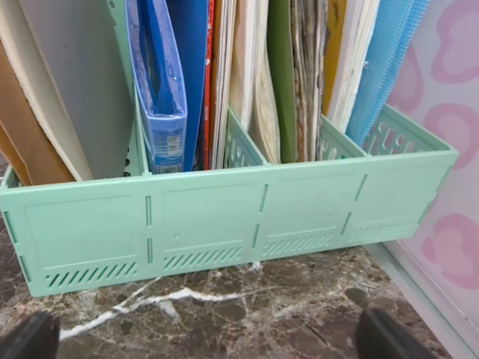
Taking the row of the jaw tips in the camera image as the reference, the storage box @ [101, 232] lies above it.
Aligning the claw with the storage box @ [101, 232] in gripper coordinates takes 7 cm left and 5 cm down.
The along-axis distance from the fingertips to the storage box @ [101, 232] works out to 10 cm.
